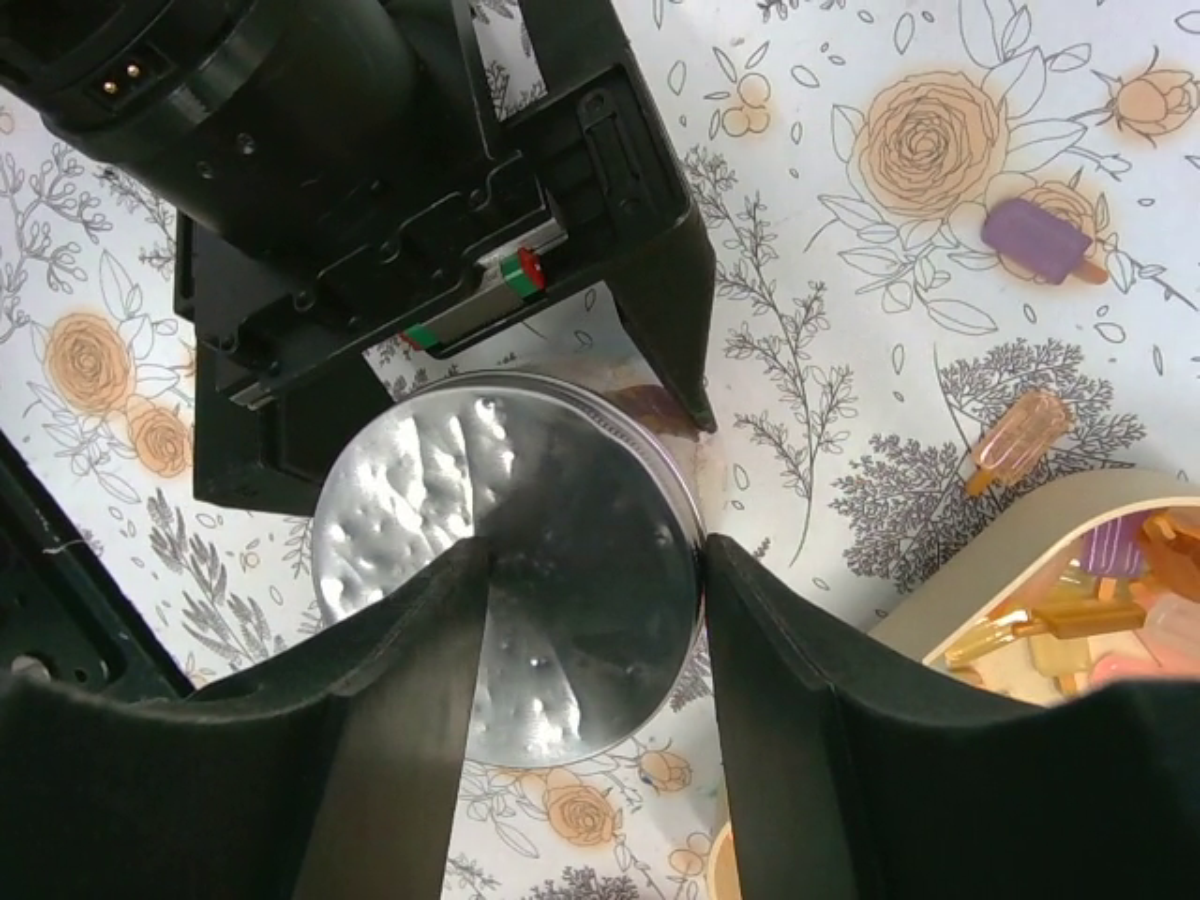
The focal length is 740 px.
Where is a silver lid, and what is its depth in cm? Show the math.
Location: (518, 460)
Edge pixels: (376, 421), (667, 697)
Size in pixels = √((667 − 376)² + (697 − 421)²) = 401 px
Physical size ≈ 8.0 cm
Depth = focal length × physical size ÷ size in pixels = 740 × 8.0 ÷ 401 = 14.8 cm
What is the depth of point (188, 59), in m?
0.109
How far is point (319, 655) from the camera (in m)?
0.085
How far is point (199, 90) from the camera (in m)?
0.112
